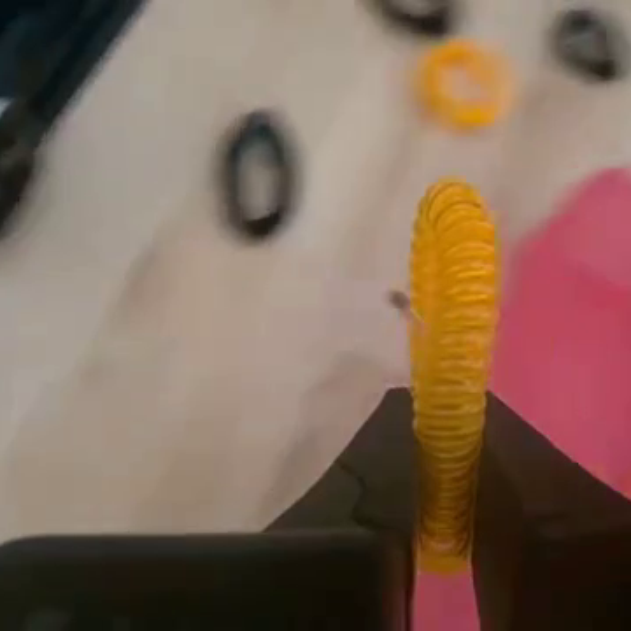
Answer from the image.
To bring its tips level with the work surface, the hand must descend 15.5 centimeters.
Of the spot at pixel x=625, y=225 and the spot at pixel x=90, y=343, the spot at pixel x=90, y=343 is lower.
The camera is 25.5 centimeters above the work surface.
